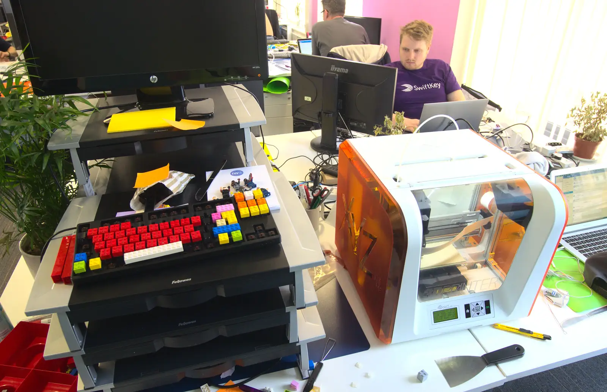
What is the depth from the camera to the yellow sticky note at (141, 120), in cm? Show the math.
Edge pixels: (108, 123), (175, 116)
True span parallel to the image plane ≈ 17.0 cm
Span in the image = √((175 - 108)² + (123 - 116)²) = 67 px
Focal length ≈ 370 px
Depth = focal length · true span / span in the image = 370 · 17.0 / 67 = 93.9 cm
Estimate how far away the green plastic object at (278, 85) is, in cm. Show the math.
Edge pixels: (263, 86), (289, 86)
True span parallel to the image plane ≈ 22.0 cm
Span in the image = 289 - 263 = 26 px
Depth = focal length · true span / span in the image = 370 · 22.0 / 26 = 313.1 cm
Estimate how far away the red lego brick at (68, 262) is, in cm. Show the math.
Edge pixels: (71, 236), (66, 284)
True span parallel to the image plane ≈ 8.8 cm
Span in the image = √((71 - 66)² + (284 - 236)²) = 48 px
Depth = focal length · true span / span in the image = 370 · 8.8 / 48 = 67.8 cm
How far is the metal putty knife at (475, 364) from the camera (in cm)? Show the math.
Edge pixels: (439, 368), (524, 351)
True span parallel to the image plane ≈ 20.9 cm
Span in the image = √((524 - 439)² + (368 - 351)²) = 87 px
Depth = focal length · true span / span in the image = 370 · 20.9 / 87 = 88.9 cm
